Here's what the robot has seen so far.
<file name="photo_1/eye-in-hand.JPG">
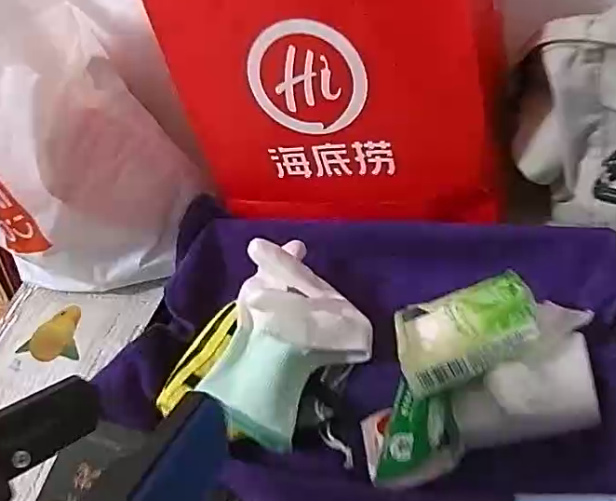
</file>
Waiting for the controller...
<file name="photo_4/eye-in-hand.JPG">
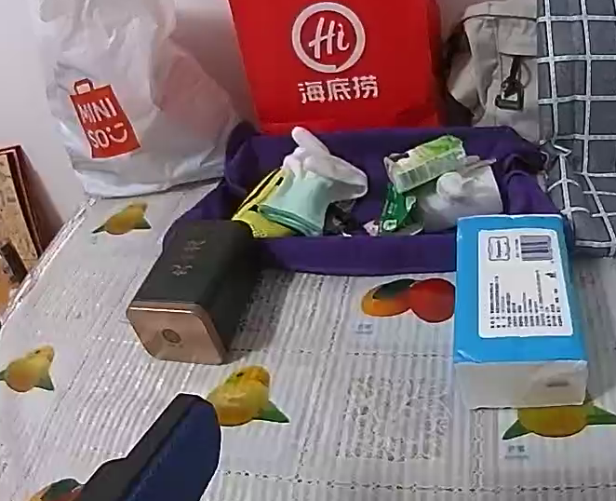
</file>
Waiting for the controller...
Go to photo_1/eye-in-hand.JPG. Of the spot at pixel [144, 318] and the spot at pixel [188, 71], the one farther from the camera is the spot at pixel [144, 318].
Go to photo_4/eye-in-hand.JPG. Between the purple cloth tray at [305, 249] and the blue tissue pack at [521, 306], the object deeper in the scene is the purple cloth tray.
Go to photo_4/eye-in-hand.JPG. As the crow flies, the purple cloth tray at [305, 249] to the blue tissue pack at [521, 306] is 9 inches.
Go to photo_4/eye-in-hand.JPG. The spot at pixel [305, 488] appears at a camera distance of 15 inches.
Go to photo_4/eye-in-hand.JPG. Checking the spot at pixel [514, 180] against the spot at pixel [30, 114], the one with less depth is the spot at pixel [514, 180].
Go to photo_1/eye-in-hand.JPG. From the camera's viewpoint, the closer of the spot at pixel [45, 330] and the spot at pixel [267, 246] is the spot at pixel [267, 246].
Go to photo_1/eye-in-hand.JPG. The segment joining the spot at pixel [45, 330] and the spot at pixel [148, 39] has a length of 12 inches.
